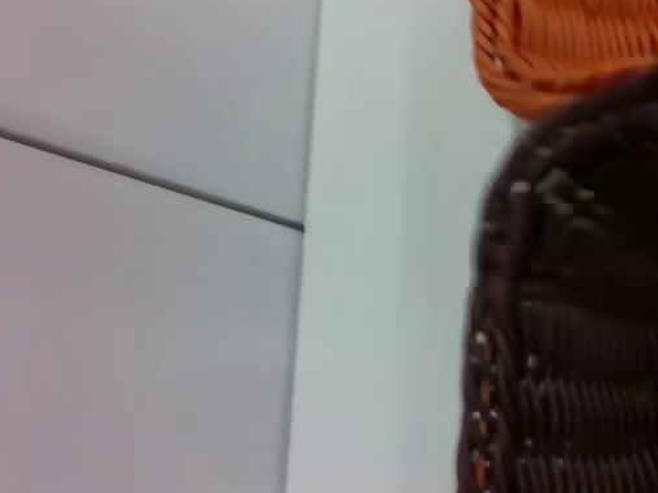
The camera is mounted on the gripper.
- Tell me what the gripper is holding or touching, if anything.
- No gripper fingers are visible in the photo, so nothing can be seen being held or touched.
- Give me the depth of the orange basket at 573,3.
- around 14.4 inches
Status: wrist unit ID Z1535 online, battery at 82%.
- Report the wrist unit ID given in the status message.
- The wrist unit ID is Z1535.
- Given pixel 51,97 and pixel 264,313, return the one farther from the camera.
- pixel 264,313
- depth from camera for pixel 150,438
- around 15.0 inches
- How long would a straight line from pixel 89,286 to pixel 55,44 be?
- around 4.3 inches
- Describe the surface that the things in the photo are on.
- They appear to be on a smooth, plain white surface beside pale grey panels.
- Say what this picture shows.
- A blurry close view shows part of a dark brown woven basket and part of an orange one on a white surface, with pale grey panels to the left.
